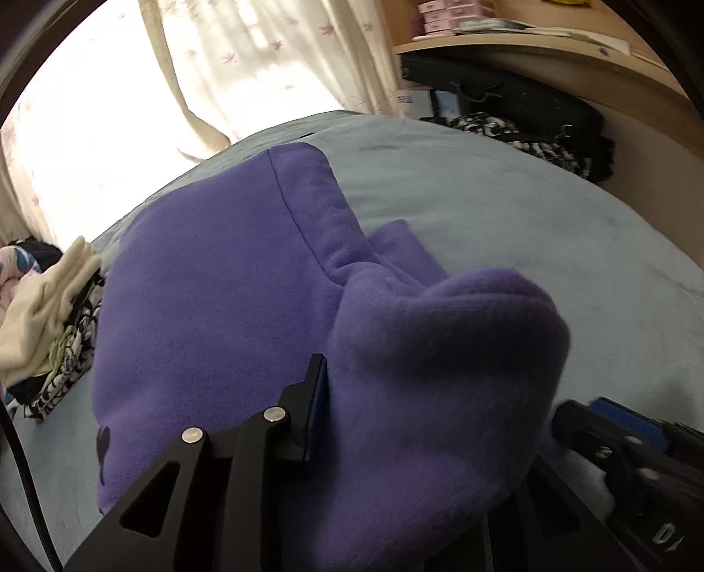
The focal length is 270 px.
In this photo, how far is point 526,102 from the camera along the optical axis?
477 millimetres

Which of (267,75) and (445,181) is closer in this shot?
(445,181)

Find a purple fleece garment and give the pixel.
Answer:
(210, 317)

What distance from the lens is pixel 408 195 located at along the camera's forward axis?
0.988ft

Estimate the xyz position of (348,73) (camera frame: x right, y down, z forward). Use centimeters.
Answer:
(-1.3, -92.1, 82.6)

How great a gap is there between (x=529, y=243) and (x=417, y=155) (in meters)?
0.258

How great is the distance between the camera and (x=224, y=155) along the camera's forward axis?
2.546ft

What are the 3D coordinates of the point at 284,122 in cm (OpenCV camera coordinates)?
(-27.4, -72.5, 92.0)

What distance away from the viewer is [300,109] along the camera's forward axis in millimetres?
913

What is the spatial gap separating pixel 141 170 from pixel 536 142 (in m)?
1.381

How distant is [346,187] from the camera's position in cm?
35.2

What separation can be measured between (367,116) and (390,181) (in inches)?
19.79

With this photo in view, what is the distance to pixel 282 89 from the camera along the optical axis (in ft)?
2.751

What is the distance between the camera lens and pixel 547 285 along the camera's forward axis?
6.62 inches

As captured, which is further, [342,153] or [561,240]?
[342,153]

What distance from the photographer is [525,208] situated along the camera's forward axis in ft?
0.779

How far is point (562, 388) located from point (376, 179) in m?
0.330
